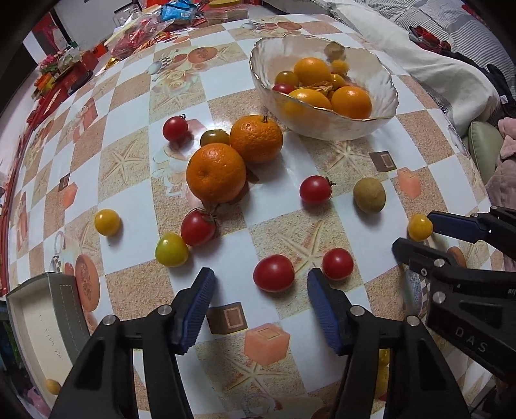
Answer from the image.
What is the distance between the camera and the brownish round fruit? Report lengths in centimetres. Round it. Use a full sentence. Measured from the camera, the brownish round fruit is 12 centimetres away.
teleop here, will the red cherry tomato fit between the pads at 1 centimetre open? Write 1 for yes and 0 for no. 0
